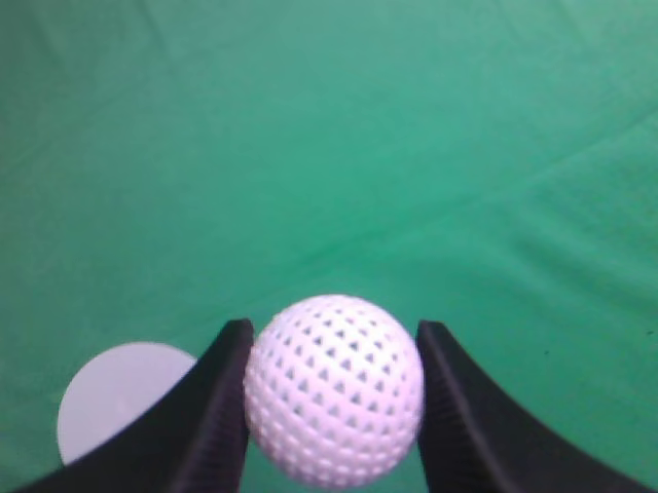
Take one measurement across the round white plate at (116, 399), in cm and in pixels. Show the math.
True size ≈ 9.8 cm
Edges: (57, 432), (170, 345)
Size in pixels = √((170 - 57)² + (432 - 345)²) = 143 px
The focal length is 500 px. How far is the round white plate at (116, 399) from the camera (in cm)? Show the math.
Depth = focal length × true size / size in pixels = 500 × 9.8 / 143 = 34.3 cm
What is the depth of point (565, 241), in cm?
28.3
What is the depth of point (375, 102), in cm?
30.7
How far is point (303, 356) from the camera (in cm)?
9.6
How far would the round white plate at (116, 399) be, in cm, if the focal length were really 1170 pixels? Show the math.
Depth = focal length × true size / size in pixels = 1170 × 9.8 / 143 = 80.2 cm
